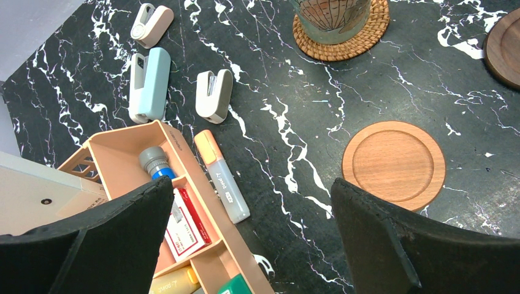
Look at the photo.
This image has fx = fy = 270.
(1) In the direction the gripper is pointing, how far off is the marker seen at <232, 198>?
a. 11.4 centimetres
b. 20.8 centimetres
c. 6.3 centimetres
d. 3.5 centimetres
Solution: c.
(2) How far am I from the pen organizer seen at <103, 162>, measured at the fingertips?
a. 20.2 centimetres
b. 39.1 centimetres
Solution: a.
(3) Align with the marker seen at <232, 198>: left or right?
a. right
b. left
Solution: b.
